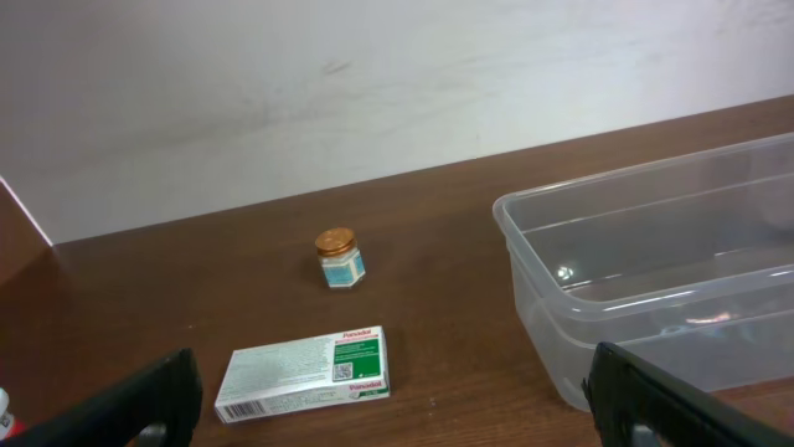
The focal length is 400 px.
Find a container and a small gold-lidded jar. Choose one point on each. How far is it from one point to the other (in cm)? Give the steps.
Container: pixel (651, 243), depth ≈ 32.2 cm
Small gold-lidded jar: pixel (338, 247), depth ≈ 38.9 cm
Difference across the image ≈ 26.2 cm
Depth difference = 38.9 − 32.2 = 6.7 cm
Total distance = √(difference across the image² + depth difference²) = √(26.2² + 6.7²) = 27.0 cm
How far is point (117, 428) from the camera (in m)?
0.068
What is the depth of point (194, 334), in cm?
39.3
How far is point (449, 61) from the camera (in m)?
0.562
